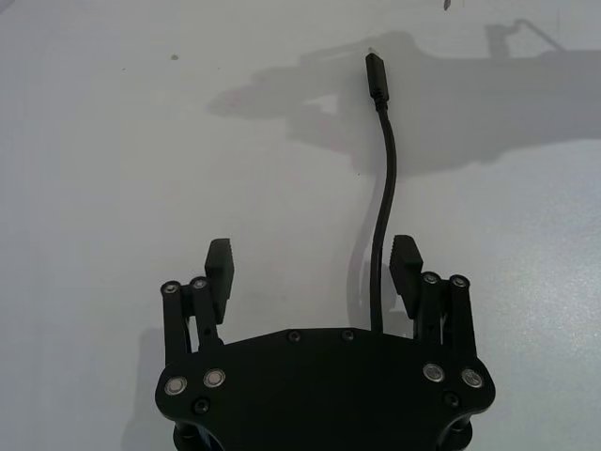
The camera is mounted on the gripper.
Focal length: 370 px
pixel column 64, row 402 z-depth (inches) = 6.5
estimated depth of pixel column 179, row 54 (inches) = 10.2
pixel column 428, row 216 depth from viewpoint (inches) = 7.3
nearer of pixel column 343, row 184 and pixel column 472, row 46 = pixel column 343, row 184
